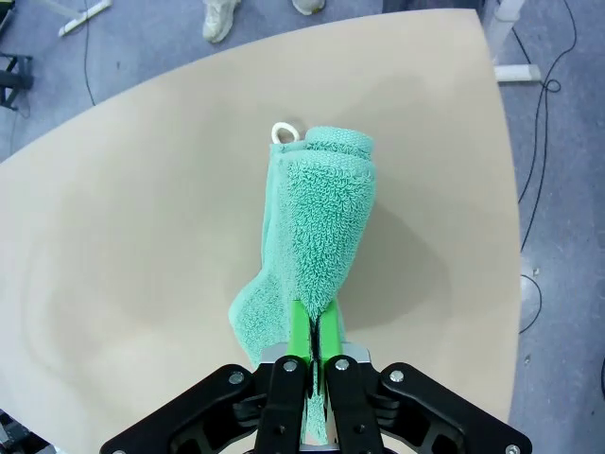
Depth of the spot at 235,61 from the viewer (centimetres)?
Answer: 30.8 cm.
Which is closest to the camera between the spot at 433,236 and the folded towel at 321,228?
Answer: The folded towel at 321,228.
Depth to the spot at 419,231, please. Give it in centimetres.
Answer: 27.3 cm.
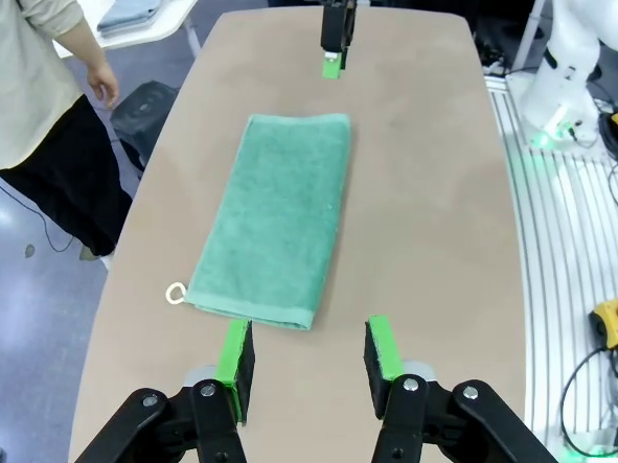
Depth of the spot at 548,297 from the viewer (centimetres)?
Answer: 57.0 cm.
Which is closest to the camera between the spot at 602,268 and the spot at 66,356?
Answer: The spot at 602,268.
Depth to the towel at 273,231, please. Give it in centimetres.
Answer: 51.5 cm.
